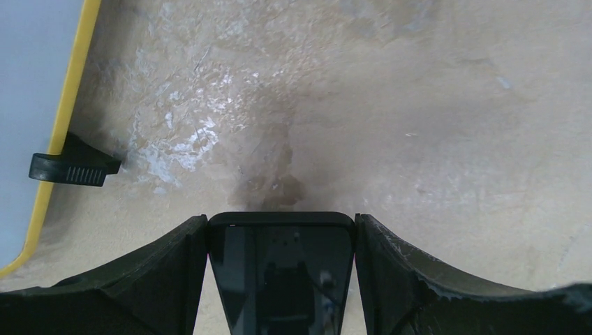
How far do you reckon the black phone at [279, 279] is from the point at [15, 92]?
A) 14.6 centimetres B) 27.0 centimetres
A
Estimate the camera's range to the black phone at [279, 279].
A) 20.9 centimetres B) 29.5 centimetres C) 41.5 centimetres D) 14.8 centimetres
D
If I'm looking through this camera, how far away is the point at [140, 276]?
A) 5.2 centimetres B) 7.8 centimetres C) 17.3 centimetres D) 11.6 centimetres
B
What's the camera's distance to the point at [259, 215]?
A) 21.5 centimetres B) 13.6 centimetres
B
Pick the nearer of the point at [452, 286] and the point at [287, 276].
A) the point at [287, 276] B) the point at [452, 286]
B
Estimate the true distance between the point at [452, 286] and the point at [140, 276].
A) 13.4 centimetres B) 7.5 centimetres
B
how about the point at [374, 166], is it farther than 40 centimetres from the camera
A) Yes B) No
B
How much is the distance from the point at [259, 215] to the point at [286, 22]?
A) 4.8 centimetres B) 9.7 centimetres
B
